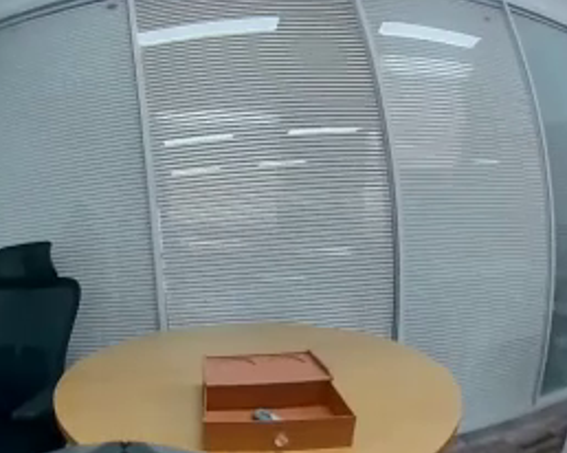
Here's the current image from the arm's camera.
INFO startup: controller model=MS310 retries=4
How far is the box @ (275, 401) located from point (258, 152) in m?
1.13
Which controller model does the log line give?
MS310
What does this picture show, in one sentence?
It shows an open reddish-brown box on a round wooden table in an office-like room with glass walls and blinds.
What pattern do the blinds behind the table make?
Thin horizontal stripes
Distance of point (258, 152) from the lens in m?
1.51
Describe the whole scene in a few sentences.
A round wooden table stands in front of glass panels with horizontal blinds, and ceiling lights are reflected in the glass. On the table is an open reddish-brown box with a small object inside and a round knob on its front. A dark office chair is at the left.
